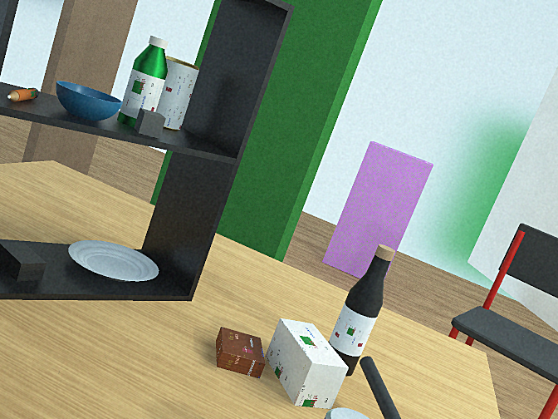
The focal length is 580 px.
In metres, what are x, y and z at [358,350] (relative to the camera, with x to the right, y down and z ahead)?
(0.135, 0.240, 0.997)

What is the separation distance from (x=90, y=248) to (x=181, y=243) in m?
0.168

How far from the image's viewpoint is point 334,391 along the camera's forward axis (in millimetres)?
871

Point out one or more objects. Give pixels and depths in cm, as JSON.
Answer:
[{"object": "block", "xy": [20, 261], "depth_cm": 88.0}, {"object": "marker", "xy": [23, 94], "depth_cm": 80.4}, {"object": "box", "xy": [239, 352], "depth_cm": 88.7}, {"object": "bottle", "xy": [361, 310], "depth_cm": 97.6}]

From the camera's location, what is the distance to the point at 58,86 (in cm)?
83.2

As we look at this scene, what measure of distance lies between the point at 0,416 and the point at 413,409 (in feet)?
2.131

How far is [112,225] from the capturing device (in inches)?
51.26

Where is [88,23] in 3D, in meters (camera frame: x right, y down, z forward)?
(-0.888, -0.865, 2.683)

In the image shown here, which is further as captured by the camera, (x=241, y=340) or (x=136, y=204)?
(x=136, y=204)

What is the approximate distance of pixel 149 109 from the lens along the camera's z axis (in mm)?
939

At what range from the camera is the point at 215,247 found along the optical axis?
141.9 cm

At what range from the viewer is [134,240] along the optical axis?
4.137ft

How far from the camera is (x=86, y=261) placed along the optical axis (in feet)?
3.388

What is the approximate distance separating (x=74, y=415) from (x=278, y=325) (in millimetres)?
375

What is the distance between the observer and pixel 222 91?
3.458 ft

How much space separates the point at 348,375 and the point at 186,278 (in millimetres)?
337
